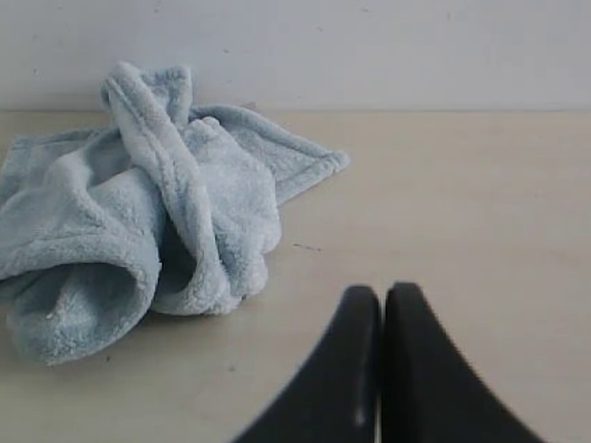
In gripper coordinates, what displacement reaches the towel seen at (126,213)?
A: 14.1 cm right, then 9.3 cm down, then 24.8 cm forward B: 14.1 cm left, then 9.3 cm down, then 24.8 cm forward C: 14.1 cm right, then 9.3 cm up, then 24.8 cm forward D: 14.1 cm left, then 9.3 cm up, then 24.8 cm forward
B
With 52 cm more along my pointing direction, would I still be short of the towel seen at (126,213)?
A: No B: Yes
A
